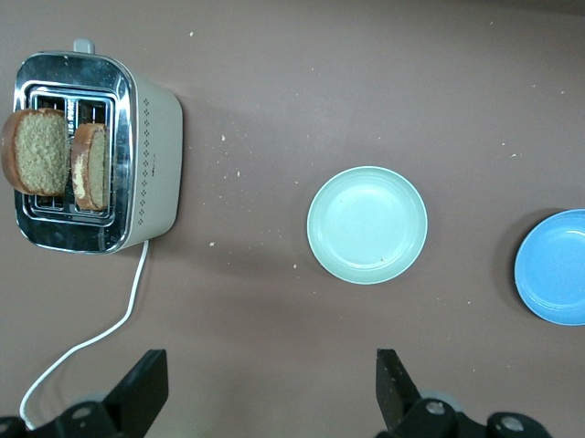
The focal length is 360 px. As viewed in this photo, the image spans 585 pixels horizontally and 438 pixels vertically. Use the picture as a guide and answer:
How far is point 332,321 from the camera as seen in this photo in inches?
24.87

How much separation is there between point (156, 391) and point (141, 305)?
0.560 meters

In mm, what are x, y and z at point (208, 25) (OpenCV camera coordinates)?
(-142, -325, 576)

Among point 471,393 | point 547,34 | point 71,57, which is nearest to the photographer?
point 71,57

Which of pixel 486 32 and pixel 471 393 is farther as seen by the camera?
pixel 471 393

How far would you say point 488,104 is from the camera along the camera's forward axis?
1.874 ft

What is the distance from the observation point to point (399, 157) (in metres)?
0.589

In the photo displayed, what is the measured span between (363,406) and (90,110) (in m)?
0.649

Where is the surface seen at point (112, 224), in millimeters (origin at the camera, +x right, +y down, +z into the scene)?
(-230, 2, 444)

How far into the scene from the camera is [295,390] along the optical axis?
0.653m

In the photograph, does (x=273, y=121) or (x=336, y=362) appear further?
(x=336, y=362)

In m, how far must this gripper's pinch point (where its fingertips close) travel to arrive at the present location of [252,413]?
0.586

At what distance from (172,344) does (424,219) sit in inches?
19.77

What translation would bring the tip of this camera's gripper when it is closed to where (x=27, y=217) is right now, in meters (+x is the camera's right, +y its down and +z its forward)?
(-0.328, -0.069, 0.279)

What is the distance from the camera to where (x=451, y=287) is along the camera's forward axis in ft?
2.014

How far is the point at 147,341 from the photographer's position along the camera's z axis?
2.145 ft

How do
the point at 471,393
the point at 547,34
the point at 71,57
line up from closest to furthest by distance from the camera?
1. the point at 71,57
2. the point at 547,34
3. the point at 471,393

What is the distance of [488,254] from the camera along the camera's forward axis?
1.979 ft

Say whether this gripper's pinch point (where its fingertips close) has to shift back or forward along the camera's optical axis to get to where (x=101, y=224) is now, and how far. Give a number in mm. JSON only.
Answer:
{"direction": "forward", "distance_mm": 279}

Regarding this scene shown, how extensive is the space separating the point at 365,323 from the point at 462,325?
0.172 m

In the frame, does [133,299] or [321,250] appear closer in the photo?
[321,250]

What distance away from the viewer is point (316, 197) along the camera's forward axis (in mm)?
589

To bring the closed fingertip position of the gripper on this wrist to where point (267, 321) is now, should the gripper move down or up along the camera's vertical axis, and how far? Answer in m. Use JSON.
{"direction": "down", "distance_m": 0.115}

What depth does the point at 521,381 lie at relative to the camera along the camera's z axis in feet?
2.067

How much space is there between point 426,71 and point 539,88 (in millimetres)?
183

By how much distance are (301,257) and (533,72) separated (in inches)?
18.95

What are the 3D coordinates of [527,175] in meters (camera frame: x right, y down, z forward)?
(0.385, -0.079, 0.583)
